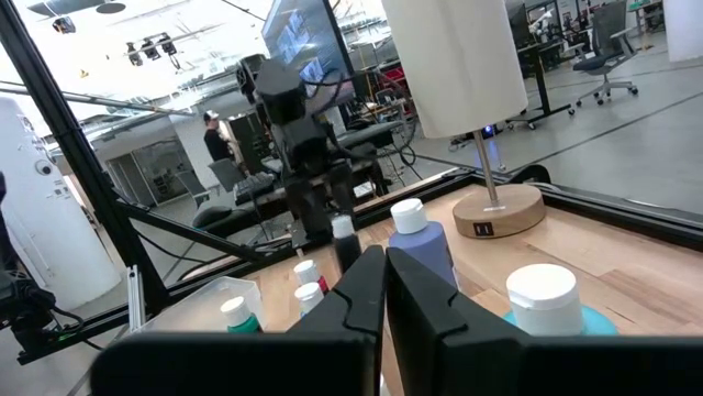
distance camera the surface at [103, 294] -> About 342.1 centimeters.
What depth would a depth sensor at the camera report for the surface at [65, 321]? -> About 73.4 centimeters.
how far is it the surface at [433, 118] to the surface at [147, 286] -> About 63.4 centimeters.
The surface at [31, 341] from the surface at [103, 294], distance? -> About 334.0 centimeters.
